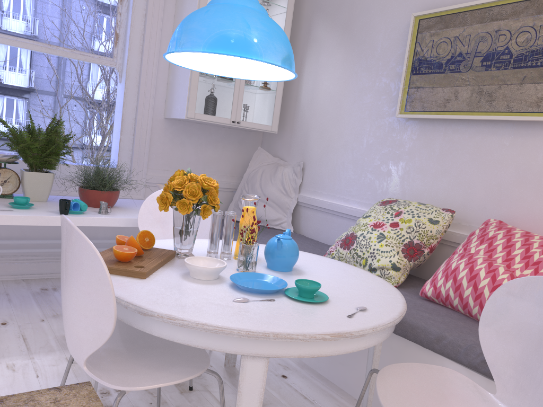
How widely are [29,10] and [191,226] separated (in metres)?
2.33

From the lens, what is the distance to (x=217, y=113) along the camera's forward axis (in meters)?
3.49

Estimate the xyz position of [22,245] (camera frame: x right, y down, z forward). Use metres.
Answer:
(-1.72, 0.29, 3.24)

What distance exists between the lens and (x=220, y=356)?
8.00 feet

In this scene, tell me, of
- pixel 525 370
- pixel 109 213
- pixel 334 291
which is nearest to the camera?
pixel 525 370

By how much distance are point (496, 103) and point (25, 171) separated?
101 inches

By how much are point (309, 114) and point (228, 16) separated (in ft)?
6.59

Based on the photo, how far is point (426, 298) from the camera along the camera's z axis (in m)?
2.22

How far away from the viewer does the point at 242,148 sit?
412 centimetres

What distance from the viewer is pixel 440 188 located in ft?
8.94

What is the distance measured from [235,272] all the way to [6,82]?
553cm

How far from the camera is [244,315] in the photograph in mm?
1303

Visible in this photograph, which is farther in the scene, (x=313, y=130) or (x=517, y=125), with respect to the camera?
(x=313, y=130)

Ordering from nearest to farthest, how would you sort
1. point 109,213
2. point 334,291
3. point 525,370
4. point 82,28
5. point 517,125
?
1. point 525,370
2. point 334,291
3. point 517,125
4. point 109,213
5. point 82,28

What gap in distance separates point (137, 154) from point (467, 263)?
98.8 inches

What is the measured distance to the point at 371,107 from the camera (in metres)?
3.18

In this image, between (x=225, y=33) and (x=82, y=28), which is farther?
(x=82, y=28)

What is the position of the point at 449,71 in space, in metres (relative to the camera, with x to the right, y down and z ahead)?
(1.00, -0.74, 2.63)

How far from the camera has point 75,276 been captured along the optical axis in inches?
47.7

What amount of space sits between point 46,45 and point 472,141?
9.32ft

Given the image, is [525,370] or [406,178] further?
[406,178]

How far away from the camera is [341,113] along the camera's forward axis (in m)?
3.42

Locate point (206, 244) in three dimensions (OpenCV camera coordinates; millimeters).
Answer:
(-297, 186, 2152)
